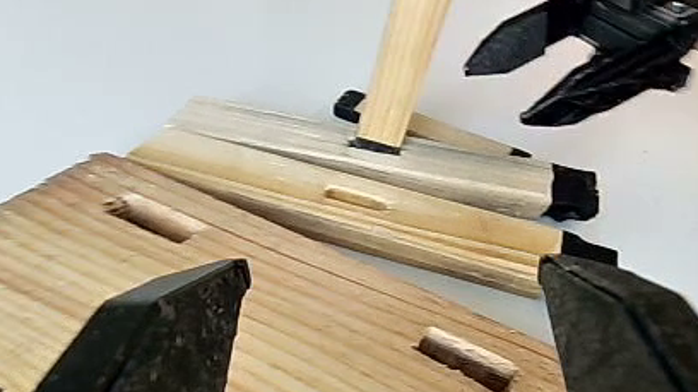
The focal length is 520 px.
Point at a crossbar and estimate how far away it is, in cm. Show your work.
Pixel: (414, 28)
Edge pixels: (386, 19), (439, 33)
Size in the image = sqrt((439 - 386)^2 + (33 - 19)^2) = 55 px
Actual size ≈ 2.7 cm
Distance = focal length * actual size / size in the image = 520 * 2.7 / 55 = 25.5 cm
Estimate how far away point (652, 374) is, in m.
0.062
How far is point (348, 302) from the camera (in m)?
0.198
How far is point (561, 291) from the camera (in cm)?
8.9
